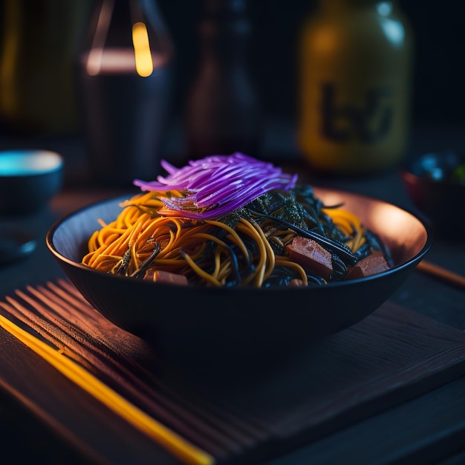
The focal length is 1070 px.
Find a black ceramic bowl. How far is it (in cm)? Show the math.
Position in the image: (243, 304)
Edges: (88, 298), (412, 269)
Apparent size = sqrt((412 - 88)^2 + (298 - 269)^2) = 325 px
Physical size ≈ 15.4 cm
Distance = focal length * physical size / apparent size = 1070 * 15.4 / 325 = 50.7 cm
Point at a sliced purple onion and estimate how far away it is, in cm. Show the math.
Position in the image: (217, 185)
Edges: (135, 185), (296, 174)
Apparent size = sqrt((296 - 135)^2 + (185 - 174)^2) = 161 px
Physical size ≈ 8.7 cm
Distance = focal length * physical size / apparent size = 1070 * 8.7 / 161 = 57.8 cm
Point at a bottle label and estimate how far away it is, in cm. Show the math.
Position in the image: (356, 116)
Edges: (322, 116), (392, 114)
Apparent size = sqrt((392 - 322)^2 + (116 - 114)^2) = 70 px
Physical size ≈ 6.1 cm
Distance = focal length * physical size / apparent size = 1070 * 6.1 / 70 = 93.2 cm
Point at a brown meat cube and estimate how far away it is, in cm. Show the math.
Position in the image: (310, 256)
Edges: (290, 244), (332, 271)
Apparent size = sqrt((332 - 290)^2 + (271 - 244)^2) = 50 px
Physical size ≈ 2.6 cm
Distance = focal length * physical size / apparent size = 1070 * 2.6 / 50 = 55.6 cm
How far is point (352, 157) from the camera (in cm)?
94.1
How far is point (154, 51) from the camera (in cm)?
92.6
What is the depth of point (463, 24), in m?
1.17
